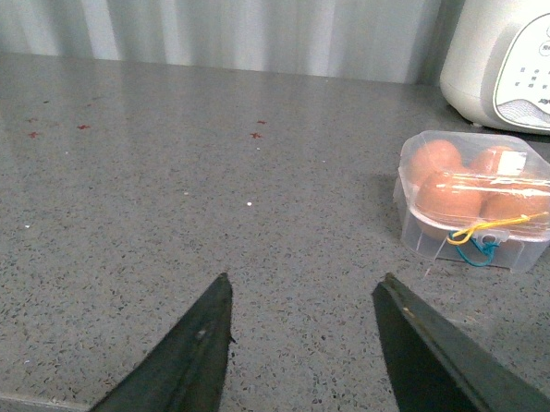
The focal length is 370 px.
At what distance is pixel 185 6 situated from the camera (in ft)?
2.29

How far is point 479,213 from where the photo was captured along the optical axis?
10.04 inches

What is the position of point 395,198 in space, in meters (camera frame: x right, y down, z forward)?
(0.108, -0.007, 0.333)

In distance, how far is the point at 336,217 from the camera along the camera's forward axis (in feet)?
1.02

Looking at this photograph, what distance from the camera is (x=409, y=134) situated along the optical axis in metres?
0.48

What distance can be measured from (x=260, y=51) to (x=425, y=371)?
740 mm

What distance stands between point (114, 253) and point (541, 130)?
0.52 meters

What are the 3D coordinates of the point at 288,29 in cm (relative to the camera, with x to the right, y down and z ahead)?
(2.6, -33.8, 70.5)

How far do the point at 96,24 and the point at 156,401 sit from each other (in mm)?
843

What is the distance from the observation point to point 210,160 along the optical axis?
389 millimetres

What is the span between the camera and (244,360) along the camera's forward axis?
19.1 centimetres

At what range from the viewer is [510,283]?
0.26 metres

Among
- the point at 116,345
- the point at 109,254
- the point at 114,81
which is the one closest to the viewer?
the point at 116,345

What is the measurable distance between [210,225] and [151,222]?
0.154ft

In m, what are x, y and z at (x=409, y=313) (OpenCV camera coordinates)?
(0.029, 0.024, 0.081)

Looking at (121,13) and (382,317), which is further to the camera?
(121,13)

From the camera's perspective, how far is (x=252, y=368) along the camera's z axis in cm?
18.8

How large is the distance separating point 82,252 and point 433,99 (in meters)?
0.61

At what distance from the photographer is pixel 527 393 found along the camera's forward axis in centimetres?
6.1

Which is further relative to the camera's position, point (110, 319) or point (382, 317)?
point (110, 319)

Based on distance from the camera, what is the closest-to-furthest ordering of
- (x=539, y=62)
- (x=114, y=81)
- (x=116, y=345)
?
(x=116, y=345) → (x=539, y=62) → (x=114, y=81)

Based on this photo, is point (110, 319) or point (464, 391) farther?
point (110, 319)
